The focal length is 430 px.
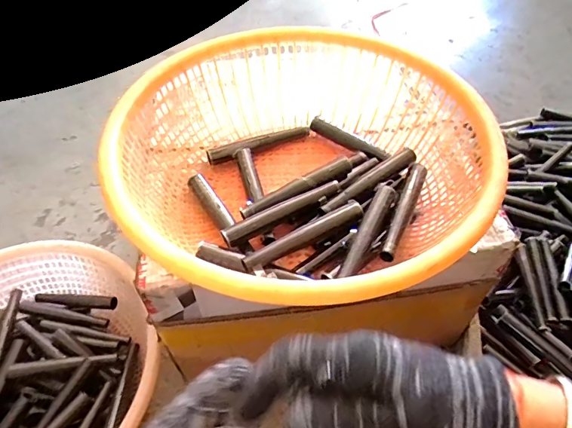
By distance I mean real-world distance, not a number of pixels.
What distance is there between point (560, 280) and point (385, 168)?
423 mm

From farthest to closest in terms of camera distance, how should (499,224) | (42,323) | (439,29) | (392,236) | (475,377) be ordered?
1. (439,29)
2. (42,323)
3. (499,224)
4. (392,236)
5. (475,377)

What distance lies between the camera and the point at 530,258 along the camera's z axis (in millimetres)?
740

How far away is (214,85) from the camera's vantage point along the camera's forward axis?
58.0cm

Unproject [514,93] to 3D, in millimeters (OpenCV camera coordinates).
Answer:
(587, -310, 1109)

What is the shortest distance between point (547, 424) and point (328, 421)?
10.9cm

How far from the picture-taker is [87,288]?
0.75 m

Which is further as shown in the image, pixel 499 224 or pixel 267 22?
pixel 267 22

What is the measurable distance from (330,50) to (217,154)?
0.21 meters

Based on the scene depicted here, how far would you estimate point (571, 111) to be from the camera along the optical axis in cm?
107.3

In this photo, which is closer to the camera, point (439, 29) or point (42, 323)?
point (42, 323)

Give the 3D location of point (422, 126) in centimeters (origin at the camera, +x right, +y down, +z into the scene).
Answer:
(17.6, -11.4, 55.7)

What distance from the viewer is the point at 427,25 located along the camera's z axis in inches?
50.41

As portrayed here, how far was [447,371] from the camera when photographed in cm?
22.6

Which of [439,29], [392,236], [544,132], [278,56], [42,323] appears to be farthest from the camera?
[439,29]

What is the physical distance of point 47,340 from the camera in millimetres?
675

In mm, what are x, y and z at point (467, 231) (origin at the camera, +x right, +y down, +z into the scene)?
(153, 15, 364)

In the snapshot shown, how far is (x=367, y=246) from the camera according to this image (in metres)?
0.45

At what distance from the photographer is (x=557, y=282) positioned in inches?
28.16

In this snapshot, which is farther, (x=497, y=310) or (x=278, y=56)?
(x=497, y=310)

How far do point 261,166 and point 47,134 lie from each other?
2.494 feet

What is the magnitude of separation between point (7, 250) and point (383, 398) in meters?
0.70

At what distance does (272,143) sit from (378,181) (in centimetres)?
17.6
